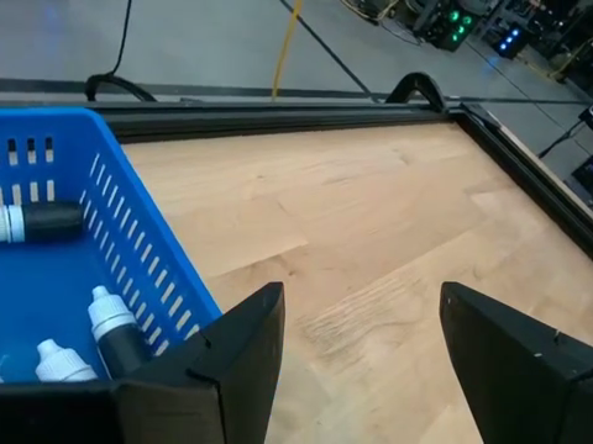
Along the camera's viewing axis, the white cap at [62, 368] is 15.5 cm out.
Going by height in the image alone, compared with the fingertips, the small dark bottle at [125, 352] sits lower.
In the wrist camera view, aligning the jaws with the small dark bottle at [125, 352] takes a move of 9.4 cm left and 5.2 cm down.
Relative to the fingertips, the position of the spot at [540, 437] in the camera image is lower.
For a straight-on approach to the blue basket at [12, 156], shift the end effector 15.0 cm left and 2.4 cm up.
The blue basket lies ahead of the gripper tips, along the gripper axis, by 8.1 cm.
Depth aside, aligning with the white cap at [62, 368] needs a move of 11.3 cm left and 5.0 cm down.
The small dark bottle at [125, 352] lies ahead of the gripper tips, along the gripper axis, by 4.3 cm.
